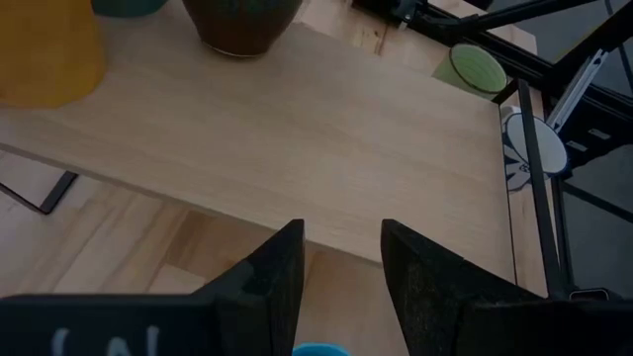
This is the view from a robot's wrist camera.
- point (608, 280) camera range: 161.9 cm
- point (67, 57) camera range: 18.0 cm
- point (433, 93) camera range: 30.7 cm
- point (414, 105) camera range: 29.2 cm
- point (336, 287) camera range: 34.2 cm
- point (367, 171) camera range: 24.4 cm
